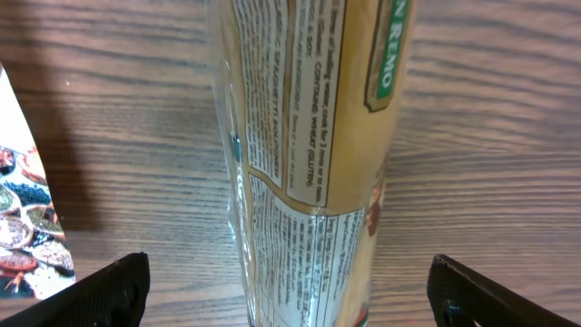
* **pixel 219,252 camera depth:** 16.5 centimeters
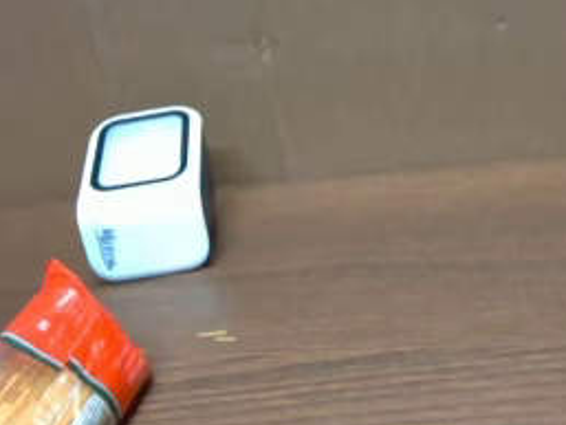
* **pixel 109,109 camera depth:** 66.5 centimeters
